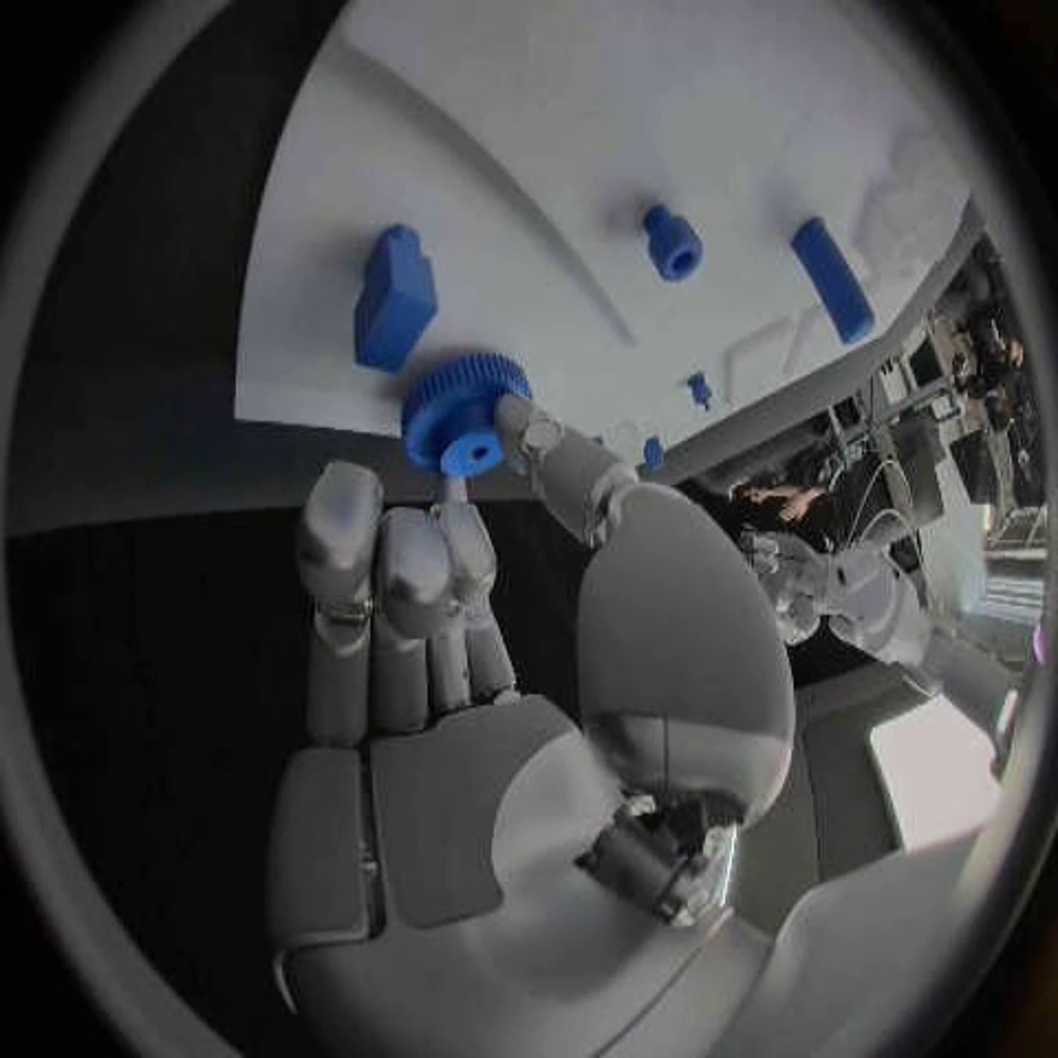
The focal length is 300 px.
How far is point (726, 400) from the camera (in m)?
0.233
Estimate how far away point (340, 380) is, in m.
0.099
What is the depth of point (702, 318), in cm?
12.4
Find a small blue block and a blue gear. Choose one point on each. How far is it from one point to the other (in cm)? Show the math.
Small blue block: at (397, 303), depth: about 5.3 cm
Blue gear: at (446, 424), depth: about 12.0 cm
Difference in the image plane: about 0.6 cm
Depth difference = 12.0 - 5.3 = 6.7 cm
Straight-line distance = sqrt(difference in the image plane^2 + depth difference^2) = sqrt(0.6^2 + 6.7^2) = 6.7 cm
